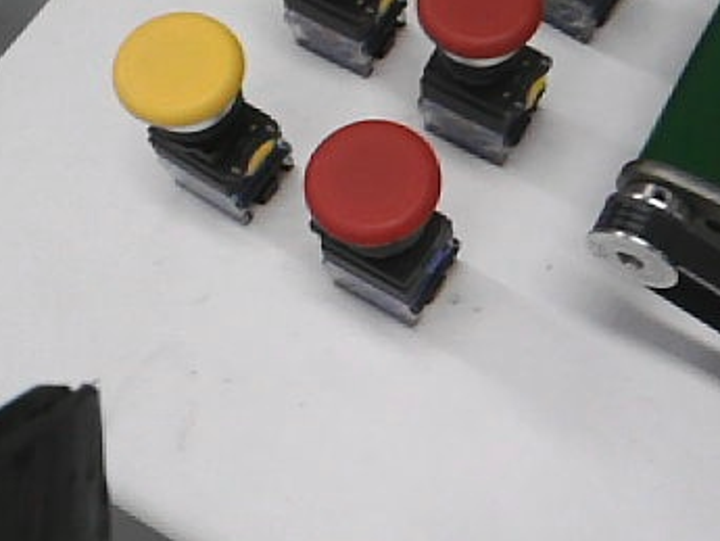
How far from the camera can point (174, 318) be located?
35.4 centimetres

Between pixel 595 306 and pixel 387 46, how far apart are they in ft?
0.405

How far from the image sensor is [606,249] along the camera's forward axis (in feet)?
0.922

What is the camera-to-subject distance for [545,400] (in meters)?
0.328

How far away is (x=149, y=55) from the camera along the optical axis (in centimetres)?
30.3

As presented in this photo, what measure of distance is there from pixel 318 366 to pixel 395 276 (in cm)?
5.0

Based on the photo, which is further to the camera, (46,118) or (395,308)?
(46,118)

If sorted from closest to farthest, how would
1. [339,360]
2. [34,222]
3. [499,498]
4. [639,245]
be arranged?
[639,245], [499,498], [339,360], [34,222]

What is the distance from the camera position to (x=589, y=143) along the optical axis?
35.8 centimetres

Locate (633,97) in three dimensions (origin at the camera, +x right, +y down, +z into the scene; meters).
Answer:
(0.099, -0.063, 0.362)

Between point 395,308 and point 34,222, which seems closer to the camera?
point 395,308

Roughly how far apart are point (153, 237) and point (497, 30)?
0.145 m

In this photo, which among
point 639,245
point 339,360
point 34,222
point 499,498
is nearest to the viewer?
point 639,245

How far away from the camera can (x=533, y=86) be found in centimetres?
32.7

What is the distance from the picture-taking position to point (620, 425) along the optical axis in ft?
1.056

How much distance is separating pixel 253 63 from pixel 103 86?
5.6 centimetres

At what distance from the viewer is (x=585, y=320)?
1.101ft

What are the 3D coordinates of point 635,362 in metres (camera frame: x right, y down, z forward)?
(0.089, 0.030, 0.328)

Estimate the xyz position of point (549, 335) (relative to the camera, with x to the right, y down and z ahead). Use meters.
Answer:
(0.063, 0.021, 0.335)

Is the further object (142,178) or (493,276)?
(142,178)

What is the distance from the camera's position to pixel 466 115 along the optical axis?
33.9 cm

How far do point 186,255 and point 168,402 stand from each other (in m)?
0.051

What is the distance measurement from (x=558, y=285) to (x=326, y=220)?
100mm
